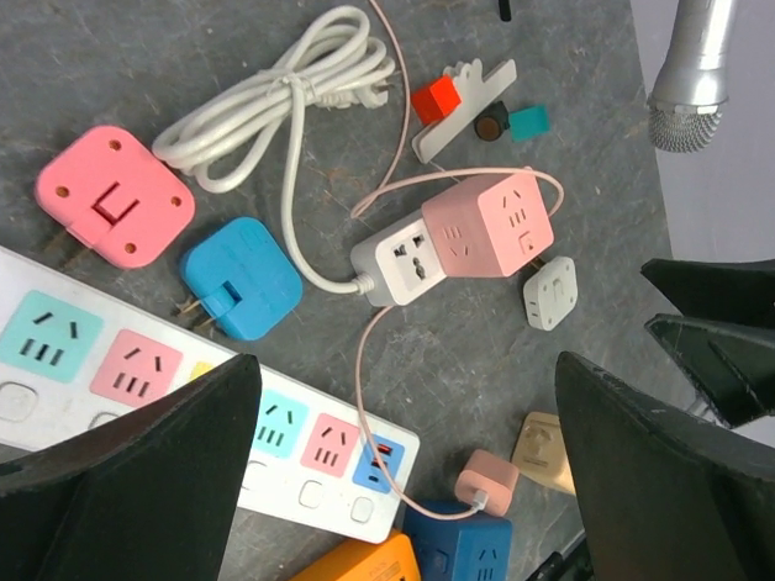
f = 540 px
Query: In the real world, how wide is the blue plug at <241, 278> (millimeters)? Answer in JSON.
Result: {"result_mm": 59}
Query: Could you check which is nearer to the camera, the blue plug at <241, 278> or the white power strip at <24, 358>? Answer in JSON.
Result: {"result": "white power strip"}
